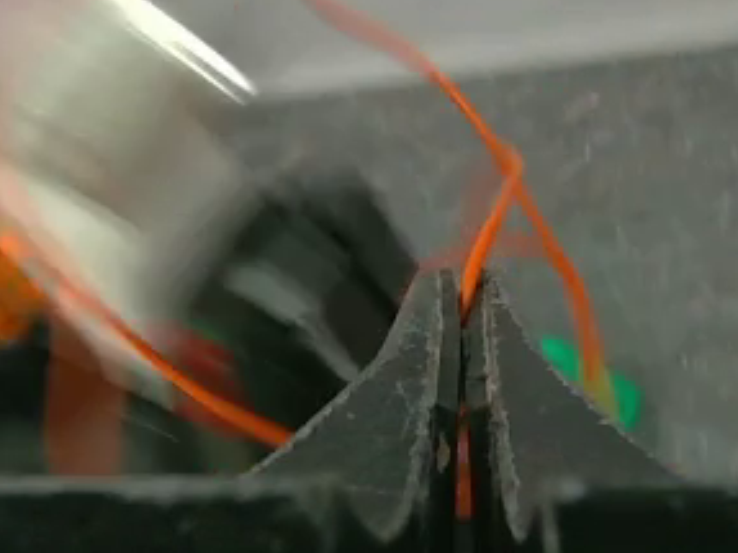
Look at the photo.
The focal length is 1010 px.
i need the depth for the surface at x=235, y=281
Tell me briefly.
About 19.3cm.
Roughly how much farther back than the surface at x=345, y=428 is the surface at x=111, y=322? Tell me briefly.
Estimated 9.7cm.
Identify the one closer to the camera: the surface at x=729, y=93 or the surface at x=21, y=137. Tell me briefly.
The surface at x=21, y=137, it seems.
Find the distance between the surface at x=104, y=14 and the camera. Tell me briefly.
It's roughly 16.3cm from the lens.
